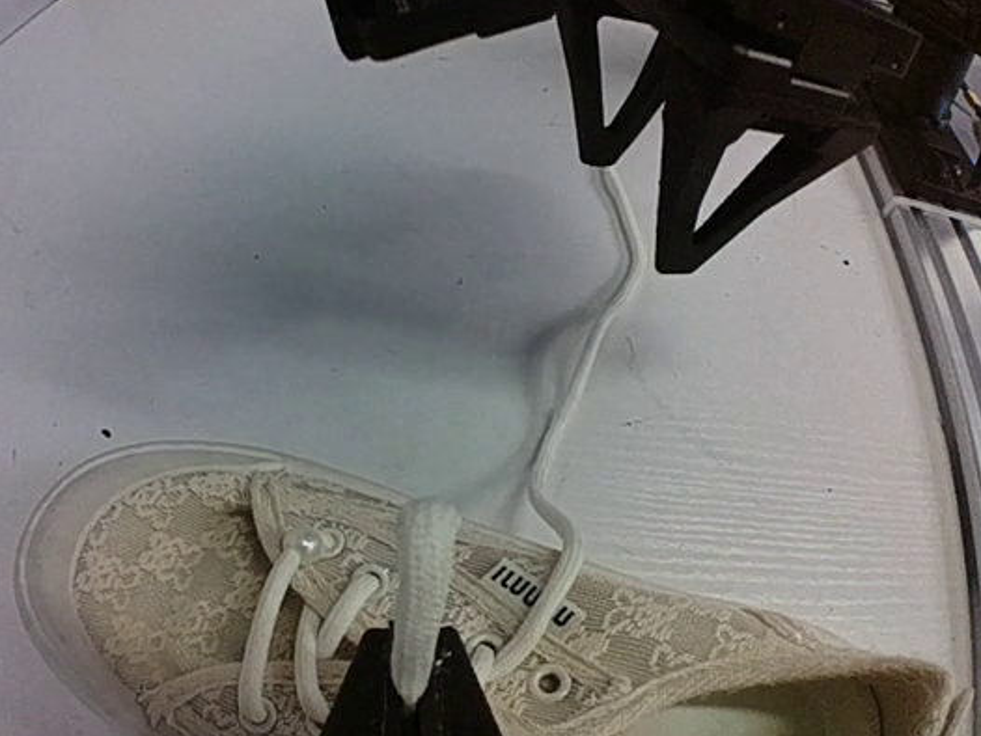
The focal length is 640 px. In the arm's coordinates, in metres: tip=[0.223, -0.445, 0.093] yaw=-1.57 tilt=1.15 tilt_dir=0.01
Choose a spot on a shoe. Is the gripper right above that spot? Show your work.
Shoe: pixel (168, 556)
Spot straight below the gripper: (429, 705)
Gap right in the image: about -0.068 m
Gap up in the image: about 0.031 m
Image right, in the arm's axes = (cos(yaw), sin(yaw)) = (cos(-1.57), sin(-1.57)) = (0.001, -1.000)
Image up, in the arm's axes = (-sin(yaw), cos(yaw)) = (1.000, 0.001)
Move = gap right * image right + gap up * image up = -0.068 * (0.001, -1.000) + 0.031 * (1.000, 0.001) = (0.031, 0.068) m
Goal = tip + move = (0.223, -0.445) + (0.031, 0.068) = (0.254, -0.377) m
Length of the move = sqrt(0.031^2 + 0.068^2) = 0.075 m
Lined up (within 0.02 m)? 0.075 >= 0.02, so no
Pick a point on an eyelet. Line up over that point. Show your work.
Eyelet: pixel (551, 682)
Spot straight below the gripper: (429, 705)
Gap right in the image: about 0.026 m
Gap up in the image: about -0.002 m
Image right, in the arm's axes = (cos(yaw), sin(yaw)) = (cos(-1.57), sin(-1.57)) = (0.001, -1.000)
Image up, in the arm's axes = (-sin(yaw), cos(yaw)) = (1.000, 0.001)
Move = gap right * image right + gap up * image up = 0.026 * (0.001, -1.000) + (-0.002) * (1.000, 0.001) = (-0.002, -0.026) m
Goal = tip + move = (0.223, -0.445) + (-0.002, -0.026) = (0.221, -0.471) m
Length of the move = sqrt((-0.002)^2 + (-0.026)^2) = 0.026 m
Already lined up (within 0.02 m)? 0.026 >= 0.02, so no
